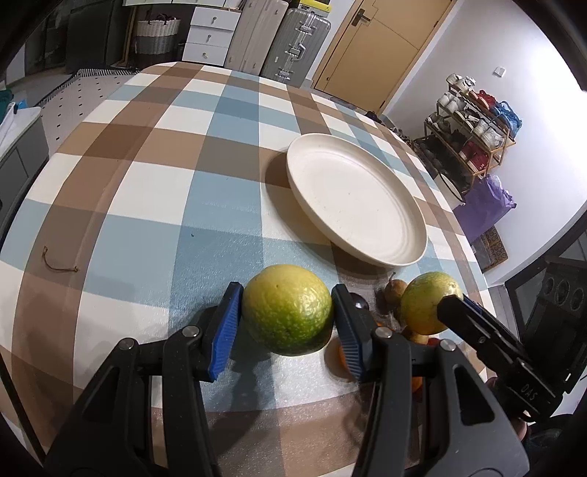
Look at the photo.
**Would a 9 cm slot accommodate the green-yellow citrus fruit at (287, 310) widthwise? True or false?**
True.

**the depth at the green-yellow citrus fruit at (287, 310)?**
~8.8 cm.

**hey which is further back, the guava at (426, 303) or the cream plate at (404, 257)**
The cream plate.

